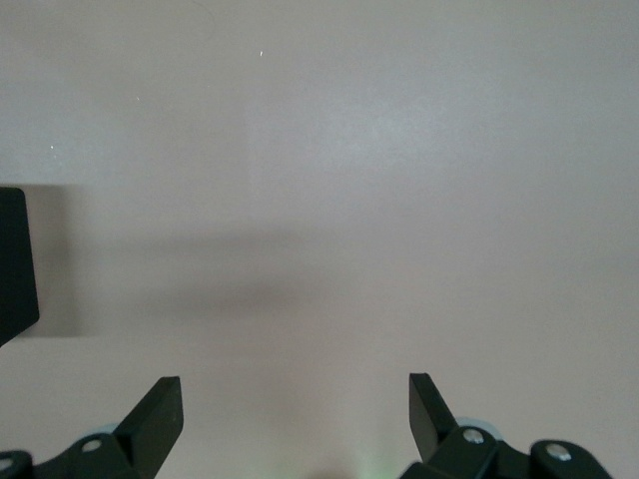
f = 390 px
- From where this photo was taken, how far away is the point at column 571, row 371 (mm)? No need to be exact.
= 659
- Any idea how far the point at column 481, row 251 is from the point at column 283, row 37 (mm)? No need to be exact.
= 451
- Along the viewing direction, how far away is the point at column 611, row 29 (mm)? No need to be exact.
= 565
- What's the range from the camera to the point at column 481, row 251 (mm)? No need to be exact.
= 622
